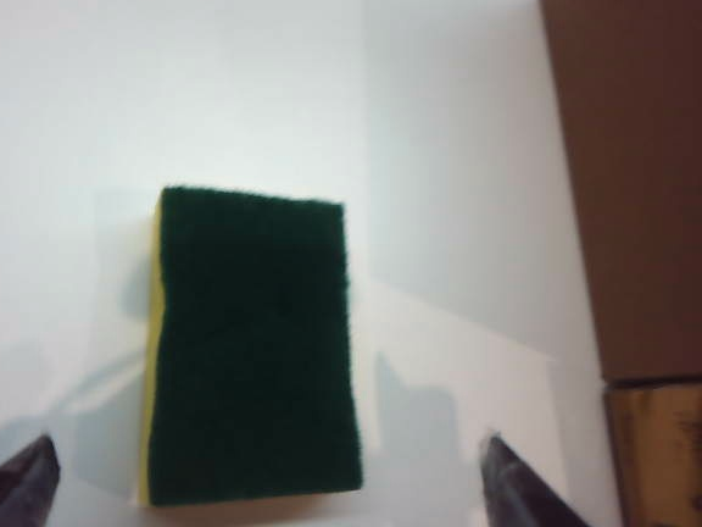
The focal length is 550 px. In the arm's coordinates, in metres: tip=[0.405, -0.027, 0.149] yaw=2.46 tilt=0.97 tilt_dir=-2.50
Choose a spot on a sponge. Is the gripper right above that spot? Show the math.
Sponge: at (254, 351)
Going straight down, the gripper lands at: (194, 466)
Error right in the picture ≈ 0.015 m
Error up in the picture ≈ 0.035 m
Picture right, in the arm's axes = (cos(yaw), sin(yaw)) = (cos(2.46), sin(2.46)) = (-0.777, 0.630)
Picture up, in the arm's axes = (-sin(yaw), cos(yaw)) = (-0.630, -0.777)
Move = error right × picture right + error up × picture up = 0.015 × (-0.777, 0.630) + 0.035 × (-0.630, -0.777) = (-0.034, -0.018) m
Target = tip + move = (0.405, -0.027) + (-0.034, -0.018) = (0.371, -0.045) m
Length of the move = √((-0.034)² + (-0.018)²) = 0.038 m
Lined up (within 0.02 m)? 0.038 ≥ 0.02, so no
